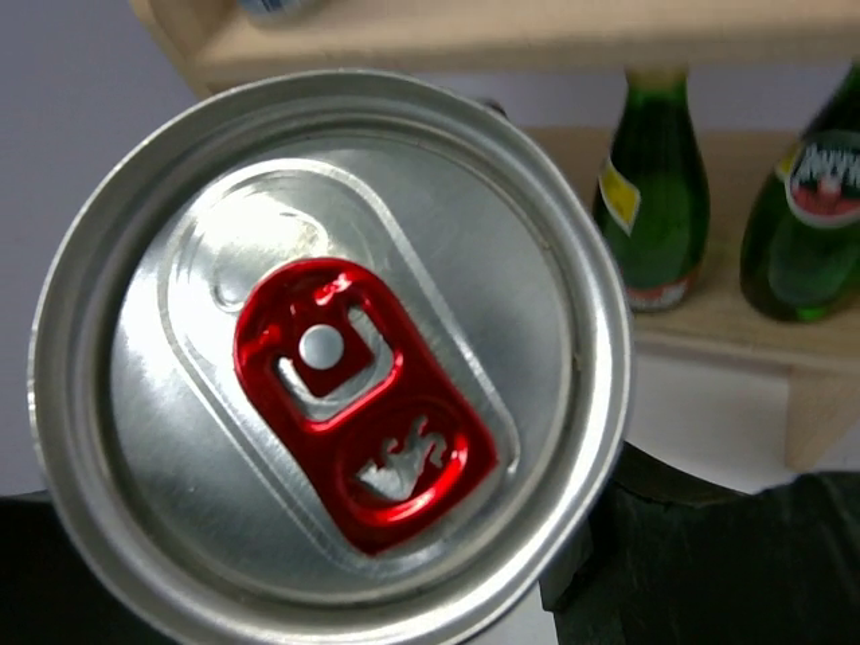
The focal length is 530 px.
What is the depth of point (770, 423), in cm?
50.1
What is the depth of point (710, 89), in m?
0.541
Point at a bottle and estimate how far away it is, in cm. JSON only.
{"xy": [652, 204], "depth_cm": 27.0}
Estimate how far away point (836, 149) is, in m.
0.235
